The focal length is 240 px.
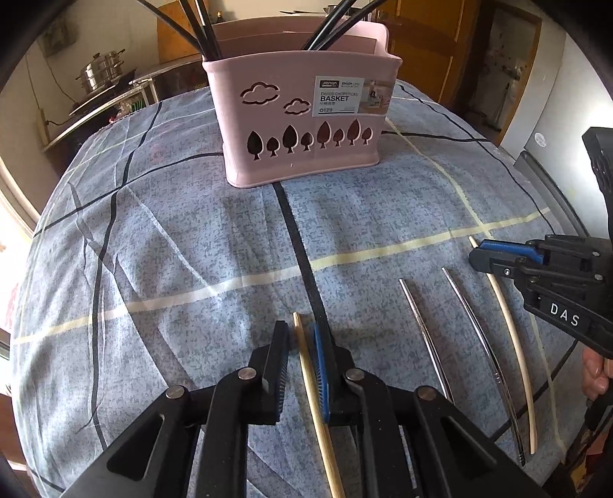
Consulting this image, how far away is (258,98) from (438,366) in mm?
207

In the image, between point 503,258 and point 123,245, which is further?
point 123,245

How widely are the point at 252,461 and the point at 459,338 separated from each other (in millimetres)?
143

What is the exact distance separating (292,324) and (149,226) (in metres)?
0.140

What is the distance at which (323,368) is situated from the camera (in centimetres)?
8.4

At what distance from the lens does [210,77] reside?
10.5 centimetres

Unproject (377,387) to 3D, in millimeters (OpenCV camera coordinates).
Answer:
(25, 41, 71)

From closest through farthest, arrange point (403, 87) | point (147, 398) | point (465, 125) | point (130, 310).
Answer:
point (147, 398)
point (130, 310)
point (465, 125)
point (403, 87)

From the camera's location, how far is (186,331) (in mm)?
124

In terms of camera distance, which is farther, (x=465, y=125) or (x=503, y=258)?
(x=465, y=125)

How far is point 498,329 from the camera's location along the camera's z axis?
0.124m

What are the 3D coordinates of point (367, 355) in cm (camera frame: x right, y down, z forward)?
(3.5, 4.8, 12.0)

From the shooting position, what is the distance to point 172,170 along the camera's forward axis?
19.7 centimetres

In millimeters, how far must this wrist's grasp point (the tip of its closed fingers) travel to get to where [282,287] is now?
28

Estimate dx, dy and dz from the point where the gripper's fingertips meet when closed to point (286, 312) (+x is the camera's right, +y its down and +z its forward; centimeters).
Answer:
(-0.9, -0.9, 0.2)

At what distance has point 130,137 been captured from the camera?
0.258m

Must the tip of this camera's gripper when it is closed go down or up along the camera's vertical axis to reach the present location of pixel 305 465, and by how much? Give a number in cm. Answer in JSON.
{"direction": "down", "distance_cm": 6.7}

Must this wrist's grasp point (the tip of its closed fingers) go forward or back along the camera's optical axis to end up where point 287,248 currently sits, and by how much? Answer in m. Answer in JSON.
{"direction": "forward", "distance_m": 0.024}

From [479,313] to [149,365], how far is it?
220 mm

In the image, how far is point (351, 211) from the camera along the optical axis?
17.1 centimetres

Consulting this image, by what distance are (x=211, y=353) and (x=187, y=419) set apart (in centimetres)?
6.0

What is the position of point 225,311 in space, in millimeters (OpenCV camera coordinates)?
(-46, 25, 131)

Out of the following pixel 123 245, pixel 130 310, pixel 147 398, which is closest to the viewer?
pixel 147 398

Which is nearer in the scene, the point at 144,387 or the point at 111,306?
the point at 144,387

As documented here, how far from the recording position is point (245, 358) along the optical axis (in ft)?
0.388

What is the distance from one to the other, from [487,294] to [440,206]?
3.44 inches

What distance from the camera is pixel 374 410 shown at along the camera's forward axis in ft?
0.199
